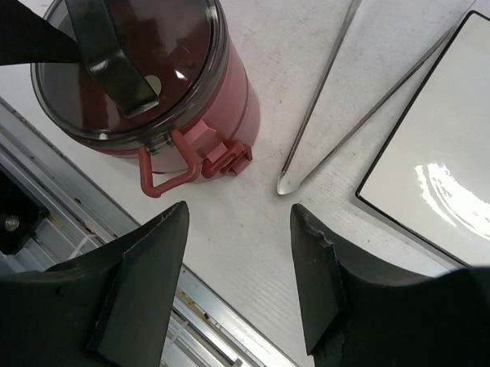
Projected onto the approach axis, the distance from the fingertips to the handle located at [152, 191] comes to 3.4 centimeters.
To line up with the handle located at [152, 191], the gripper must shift left.
